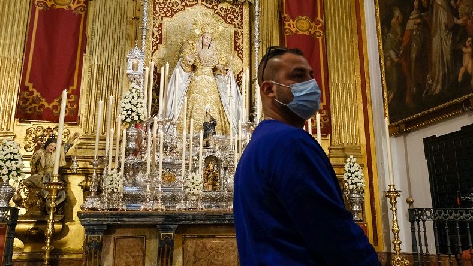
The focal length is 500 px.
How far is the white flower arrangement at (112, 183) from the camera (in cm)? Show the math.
Opposite edges: (113, 170), (113, 193)
Physical size ≈ 27.1 cm
Size in the image = 193 - 170 = 23 px
Depth = focal length * physical size / size in the image = 500 * 27.1 / 23 = 589.1 cm
